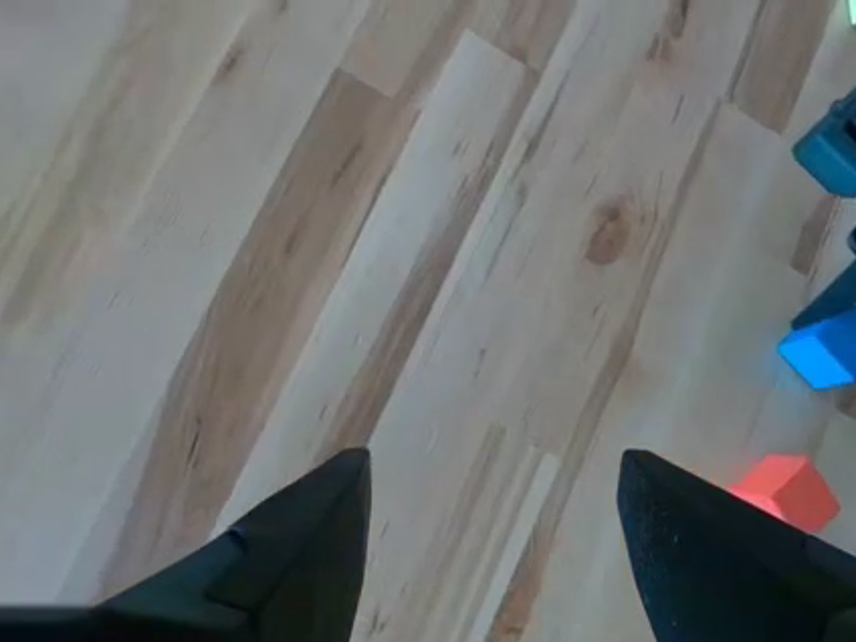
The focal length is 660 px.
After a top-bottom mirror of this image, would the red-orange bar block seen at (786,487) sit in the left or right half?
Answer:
Right
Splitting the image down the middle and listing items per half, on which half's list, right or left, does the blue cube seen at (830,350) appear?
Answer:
Right
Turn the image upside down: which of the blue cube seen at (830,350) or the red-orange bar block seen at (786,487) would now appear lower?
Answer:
The blue cube
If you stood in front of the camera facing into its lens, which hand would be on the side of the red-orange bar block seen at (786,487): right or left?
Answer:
Left
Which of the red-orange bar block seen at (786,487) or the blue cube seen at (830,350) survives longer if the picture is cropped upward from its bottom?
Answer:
The blue cube
